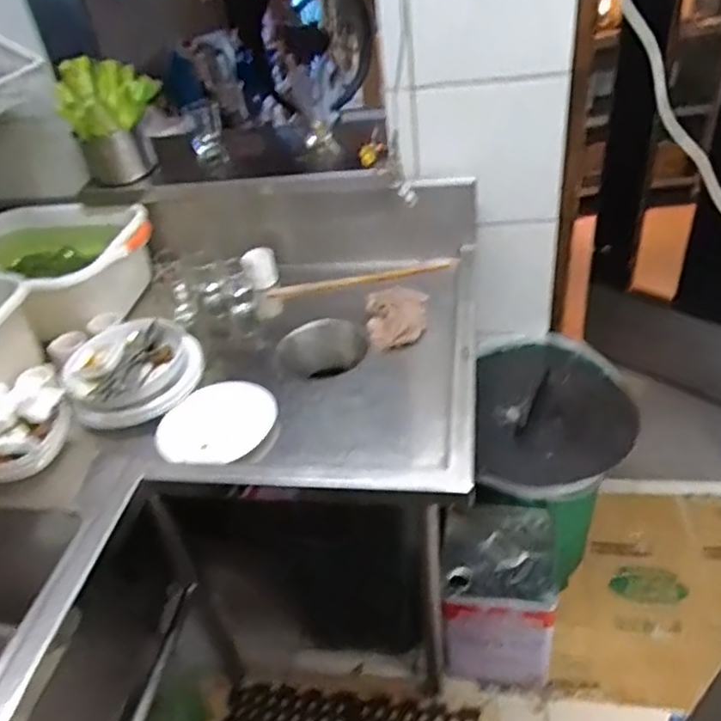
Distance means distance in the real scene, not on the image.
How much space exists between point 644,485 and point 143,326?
5.010ft

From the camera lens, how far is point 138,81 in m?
1.337

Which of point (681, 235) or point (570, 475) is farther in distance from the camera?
point (681, 235)

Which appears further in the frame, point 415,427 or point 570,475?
point 570,475

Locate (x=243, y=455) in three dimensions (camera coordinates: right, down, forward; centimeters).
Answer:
(-18.8, 15.2, 100.2)

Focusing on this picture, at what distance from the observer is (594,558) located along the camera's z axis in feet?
5.428

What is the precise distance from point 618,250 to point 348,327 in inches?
49.55

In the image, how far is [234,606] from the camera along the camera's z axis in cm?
146.9

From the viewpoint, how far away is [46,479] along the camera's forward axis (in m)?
1.068

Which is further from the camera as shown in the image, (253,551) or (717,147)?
(717,147)

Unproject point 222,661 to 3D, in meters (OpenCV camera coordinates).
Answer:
(-0.331, 0.720, 1.483)

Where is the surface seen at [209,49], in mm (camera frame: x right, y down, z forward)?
(-561, -1153, 2335)

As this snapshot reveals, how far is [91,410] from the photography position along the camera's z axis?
103.3 centimetres

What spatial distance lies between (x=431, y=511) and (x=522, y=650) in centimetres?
54.2

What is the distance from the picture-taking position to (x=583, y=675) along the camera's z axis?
145.3 cm

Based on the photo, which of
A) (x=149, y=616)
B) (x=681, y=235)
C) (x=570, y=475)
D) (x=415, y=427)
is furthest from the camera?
(x=681, y=235)

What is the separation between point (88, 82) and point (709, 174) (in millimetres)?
1232

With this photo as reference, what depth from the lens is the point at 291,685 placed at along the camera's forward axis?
149.9cm

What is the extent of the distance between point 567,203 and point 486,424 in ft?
1.662

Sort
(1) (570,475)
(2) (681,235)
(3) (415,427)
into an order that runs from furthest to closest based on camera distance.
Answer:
(2) (681,235) > (1) (570,475) > (3) (415,427)

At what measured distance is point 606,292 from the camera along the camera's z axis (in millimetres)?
2203

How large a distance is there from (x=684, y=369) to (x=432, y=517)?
57.35 inches

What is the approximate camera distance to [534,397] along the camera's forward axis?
1.316 metres
